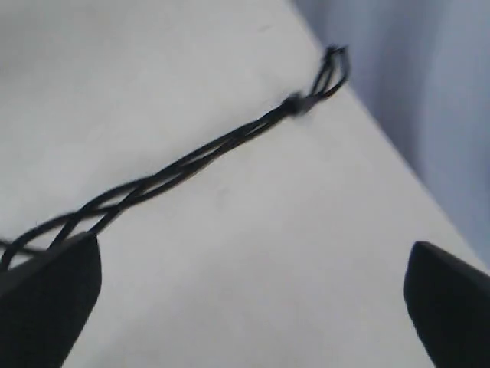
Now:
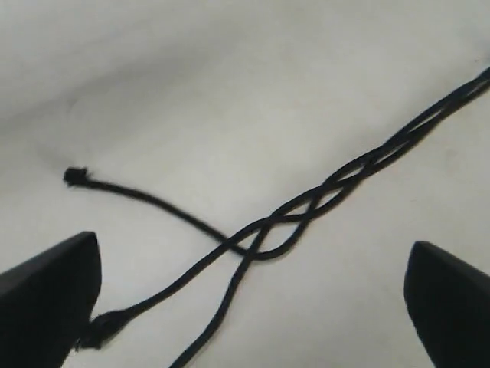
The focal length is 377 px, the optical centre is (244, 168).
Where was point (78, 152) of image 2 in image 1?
out of view
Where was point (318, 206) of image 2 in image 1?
hidden
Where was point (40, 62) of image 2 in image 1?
out of view
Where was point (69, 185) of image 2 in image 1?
out of view
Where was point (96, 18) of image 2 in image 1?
out of view
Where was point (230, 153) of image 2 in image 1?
out of view
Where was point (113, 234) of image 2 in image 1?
out of view
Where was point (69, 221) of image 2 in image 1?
out of view
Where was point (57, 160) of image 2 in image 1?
out of view
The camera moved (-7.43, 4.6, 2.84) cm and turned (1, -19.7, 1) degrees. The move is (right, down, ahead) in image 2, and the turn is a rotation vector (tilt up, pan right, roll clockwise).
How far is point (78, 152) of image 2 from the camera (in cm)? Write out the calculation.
In image 1: out of view, so can't triangulate
Estimated depth ≈ 32.9 cm
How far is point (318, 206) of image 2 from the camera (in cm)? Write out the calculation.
In image 1: hidden, so can't triangulate
Estimated depth ≈ 33.0 cm
